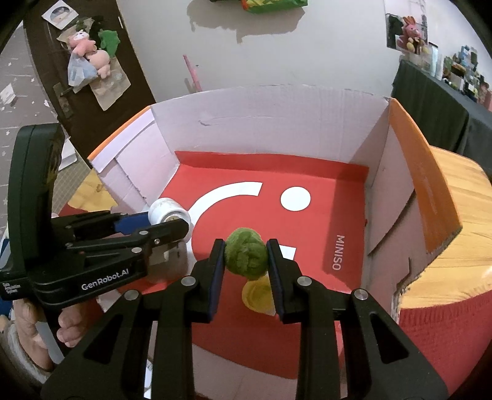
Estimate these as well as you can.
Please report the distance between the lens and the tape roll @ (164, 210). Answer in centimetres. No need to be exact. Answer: 16 cm from the camera.
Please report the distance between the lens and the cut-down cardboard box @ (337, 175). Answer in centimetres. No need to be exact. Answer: 19 cm from the camera.
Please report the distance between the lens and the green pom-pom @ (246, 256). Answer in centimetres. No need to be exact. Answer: 10 cm from the camera.
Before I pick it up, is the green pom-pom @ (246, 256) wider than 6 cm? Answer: Nope.
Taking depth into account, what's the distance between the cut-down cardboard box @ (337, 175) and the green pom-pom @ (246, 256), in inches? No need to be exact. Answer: roughly 6 in
